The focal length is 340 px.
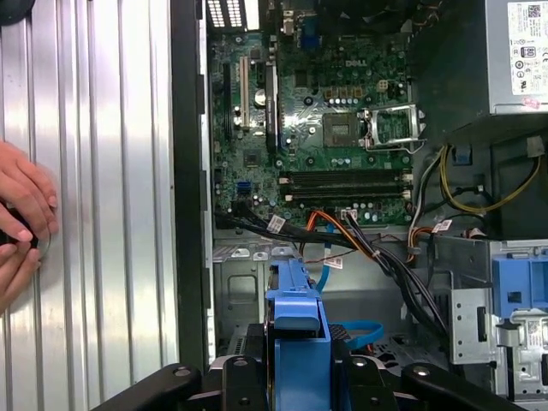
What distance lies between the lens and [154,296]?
1.423ft

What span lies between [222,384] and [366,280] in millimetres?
356

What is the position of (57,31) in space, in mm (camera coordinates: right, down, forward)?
(-281, -233, 440)

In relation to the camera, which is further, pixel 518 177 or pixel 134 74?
pixel 134 74

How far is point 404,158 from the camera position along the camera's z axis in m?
0.419

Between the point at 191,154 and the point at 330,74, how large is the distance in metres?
0.244

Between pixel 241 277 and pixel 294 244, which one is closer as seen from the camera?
pixel 294 244

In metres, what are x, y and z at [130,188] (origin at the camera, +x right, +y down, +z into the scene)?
(-0.182, -0.026, 0.437)

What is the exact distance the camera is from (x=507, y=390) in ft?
0.904

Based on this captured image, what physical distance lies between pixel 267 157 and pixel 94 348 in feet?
1.081

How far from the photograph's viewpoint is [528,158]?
365mm

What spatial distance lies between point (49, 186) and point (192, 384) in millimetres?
422

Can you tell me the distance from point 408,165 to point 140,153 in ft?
1.113

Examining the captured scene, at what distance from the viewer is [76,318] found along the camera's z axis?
434 millimetres

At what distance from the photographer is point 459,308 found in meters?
0.272

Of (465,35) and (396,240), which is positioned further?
(396,240)

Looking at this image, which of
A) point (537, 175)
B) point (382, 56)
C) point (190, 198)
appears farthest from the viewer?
point (382, 56)

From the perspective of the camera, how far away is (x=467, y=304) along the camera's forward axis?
272 millimetres

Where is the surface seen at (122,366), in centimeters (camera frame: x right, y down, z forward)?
(-19.1, 20.1, 43.3)

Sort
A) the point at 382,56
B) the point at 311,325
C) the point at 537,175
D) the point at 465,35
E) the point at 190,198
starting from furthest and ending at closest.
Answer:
the point at 382,56
the point at 537,175
the point at 465,35
the point at 190,198
the point at 311,325

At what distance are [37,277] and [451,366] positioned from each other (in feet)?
1.587

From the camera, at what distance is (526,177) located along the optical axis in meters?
0.368

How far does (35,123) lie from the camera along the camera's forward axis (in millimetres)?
437
